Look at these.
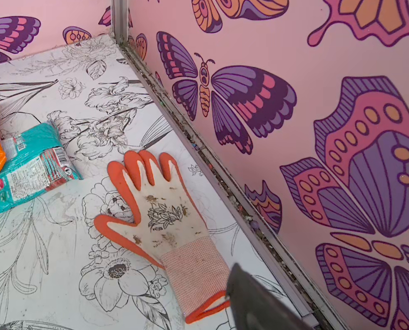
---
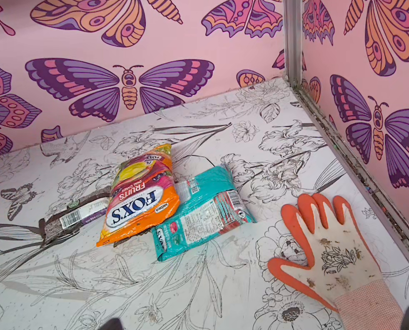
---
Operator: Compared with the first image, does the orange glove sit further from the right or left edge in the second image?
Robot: Left.
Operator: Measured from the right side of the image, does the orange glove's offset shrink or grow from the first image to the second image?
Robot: Shrink.
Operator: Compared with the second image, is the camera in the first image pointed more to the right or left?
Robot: Right.
